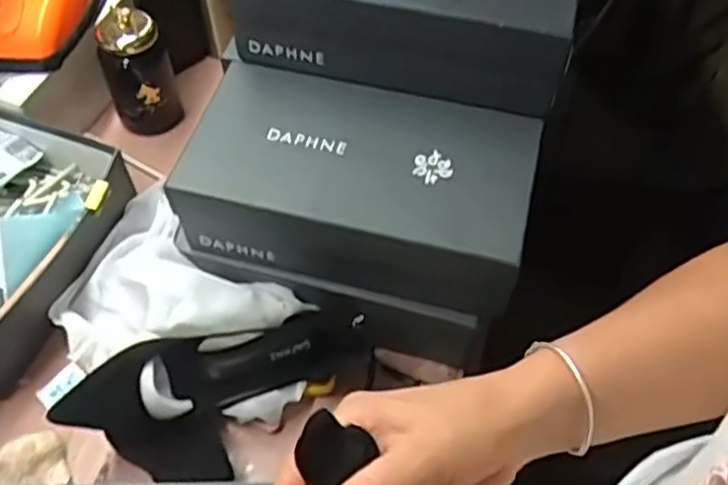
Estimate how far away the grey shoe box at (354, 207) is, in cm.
65.2
